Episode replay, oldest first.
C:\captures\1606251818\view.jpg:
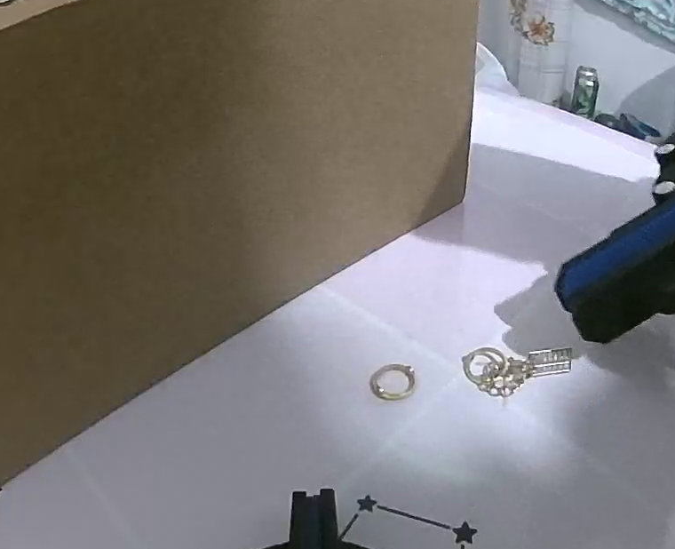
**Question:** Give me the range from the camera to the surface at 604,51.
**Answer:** Close to 1397 millimetres.

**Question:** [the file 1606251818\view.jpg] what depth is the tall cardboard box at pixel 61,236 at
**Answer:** 114 millimetres, roughly.

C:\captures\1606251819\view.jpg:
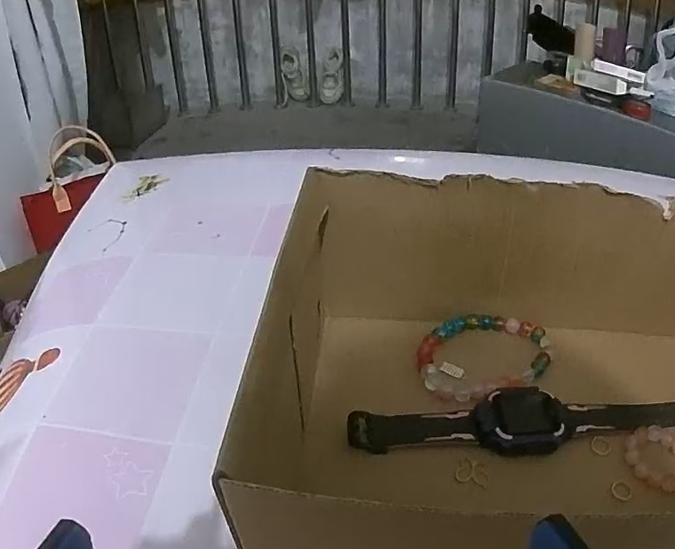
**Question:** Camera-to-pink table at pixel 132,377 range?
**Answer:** 334 millimetres.

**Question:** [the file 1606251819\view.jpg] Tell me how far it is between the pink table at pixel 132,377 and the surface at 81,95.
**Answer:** I get 1200 millimetres.

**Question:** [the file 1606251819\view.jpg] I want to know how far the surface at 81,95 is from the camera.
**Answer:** Roughly 1264 millimetres from the viewpoint.

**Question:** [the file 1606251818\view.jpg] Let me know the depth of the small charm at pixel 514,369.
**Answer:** About 158 millimetres from the camera.

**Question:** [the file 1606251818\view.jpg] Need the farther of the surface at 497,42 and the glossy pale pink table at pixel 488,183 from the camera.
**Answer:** The surface at 497,42 lies farther out.

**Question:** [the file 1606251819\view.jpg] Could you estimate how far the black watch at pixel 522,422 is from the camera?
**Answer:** Depth: 284 millimetres.

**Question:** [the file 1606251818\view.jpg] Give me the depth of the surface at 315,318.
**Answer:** Maybe 178 millimetres.

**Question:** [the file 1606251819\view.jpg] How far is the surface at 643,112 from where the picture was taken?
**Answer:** Roughly 1053 millimetres from the viewpoint.

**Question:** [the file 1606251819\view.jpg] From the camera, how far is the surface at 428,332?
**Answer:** Roughly 368 millimetres.

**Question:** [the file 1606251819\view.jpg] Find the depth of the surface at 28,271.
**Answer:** Close to 1122 millimetres.

